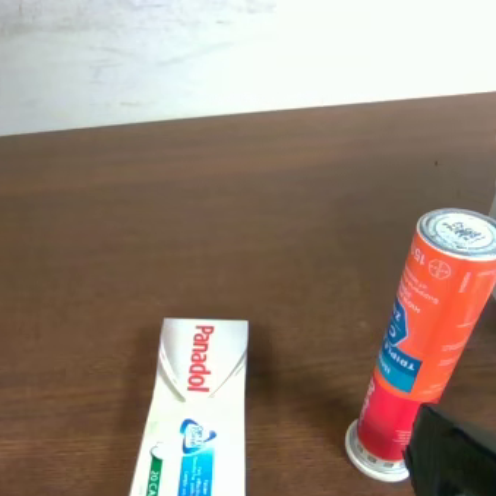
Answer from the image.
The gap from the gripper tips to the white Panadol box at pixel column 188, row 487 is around 0.125 m.
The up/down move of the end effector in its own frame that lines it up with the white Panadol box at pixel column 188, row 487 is 0.103 m down.
